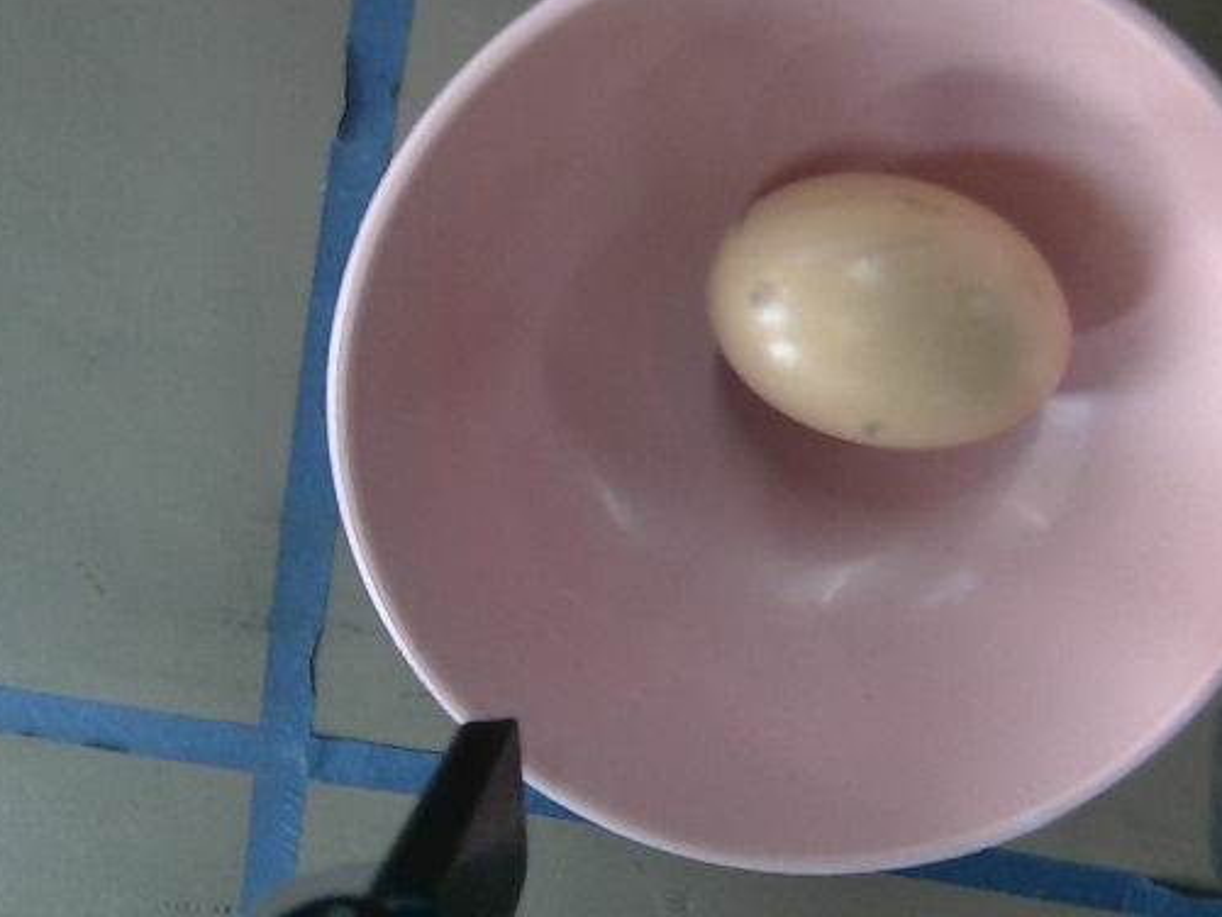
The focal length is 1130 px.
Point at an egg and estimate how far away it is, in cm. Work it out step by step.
Location: (891, 308)
Opposite edges: (718, 255), (1065, 371)
Apparent size = sqrt((1065 - 718)^2 + (371 - 255)^2) = 366 px
True size: about 5.7 cm
Distance = focal length * true size / apparent size = 1130 * 5.7 / 366 = 17.6 cm
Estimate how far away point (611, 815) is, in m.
0.16
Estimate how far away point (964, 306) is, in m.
0.17
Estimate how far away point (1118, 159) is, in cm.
16.2
